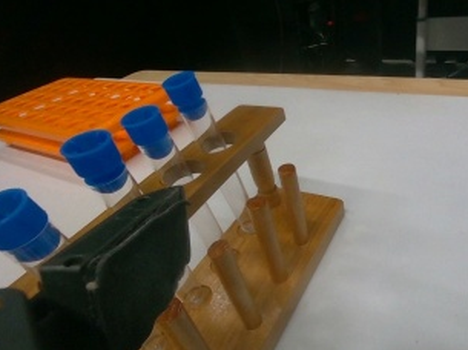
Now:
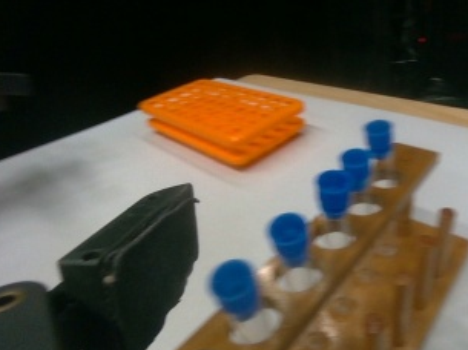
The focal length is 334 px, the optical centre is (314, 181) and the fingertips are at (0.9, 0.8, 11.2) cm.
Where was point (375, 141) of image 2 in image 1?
[175, 96]
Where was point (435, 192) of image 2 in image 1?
[315, 158]
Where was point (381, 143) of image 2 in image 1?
[186, 97]
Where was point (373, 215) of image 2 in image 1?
[192, 182]
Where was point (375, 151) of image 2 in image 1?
[183, 109]
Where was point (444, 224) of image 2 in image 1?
[287, 183]
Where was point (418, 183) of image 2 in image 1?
[254, 143]
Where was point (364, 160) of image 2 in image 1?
[150, 115]
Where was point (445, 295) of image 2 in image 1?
[313, 261]
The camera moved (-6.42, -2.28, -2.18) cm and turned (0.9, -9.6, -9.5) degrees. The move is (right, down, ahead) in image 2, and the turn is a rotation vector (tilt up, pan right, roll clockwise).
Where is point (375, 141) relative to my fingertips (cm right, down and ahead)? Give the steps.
Same point in image 1: (175, 96)
Lens distortion: small
With the camera's turn undone = (175, 96) rotated by (-0.9, 9.6, 9.5) degrees = (251, 89)
Disparity in x = 251 - 375 = -124 px
Pixels from centre = 251 - 314 = -63 px
Depth = (focal length × move right - pixels from centre × move ahead) / disparity = (334 × (-6.42) - (-63) × (-2.18)) / (-124) = (-2144.28 - 137.34) / (-124) = -2281.62 / (-124) = 18.4 cm
Right of the camera = (x - centre x) × depth / focal length = (375 - 314) × 18.4 / 334 = 3.4 cm
Down from the camera = (y - centre y) × depth / focal length = (141 - 181) × 18.4 / 334 = -2.2 cm
Offset = (right, down, depth) - fingertips = (3.4, -2.2, 18.4) - (0.9, 0.8, 11.2) = (2.5, -3.0, 7.2) cm
Would closing now pinch that exact spot? no
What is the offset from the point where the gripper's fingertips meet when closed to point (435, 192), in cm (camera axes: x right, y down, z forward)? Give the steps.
Same point in image 1: (315, 158)
Lens distortion: small
With the camera's turn undone = (315, 158) rotated by (-0.9, 9.6, 9.5) degrees = (375, 168)
Disparity in x = 375 - 435 = -60 px
Pixels from centre = 375 - 314 = 61 px
Depth = (focal length × move right - pixels from centre × move ahead) / disparity = (334 × (-6.42) - 61 × (-2.18)) / (-60) = (-2144.28 - (-132.98)) / (-60) = -2011.3 / (-60) = 33.5 cm
Right of the camera = (x - centre x) × depth / focal length = (435 - 314) × 33.5 / 334 = 12.1 cm
Down from the camera = (y - centre y) × depth / focal length = (192 - 181) × 33.5 / 334 = 1.1 cm
Offset = (right, down, depth) - fingertips = (12.1, 1.1, 33.5) - (0.9, 0.8, 11.2) = (11.2, 0.3, 22.3) cm
Would closing now pinch that exact spot? no
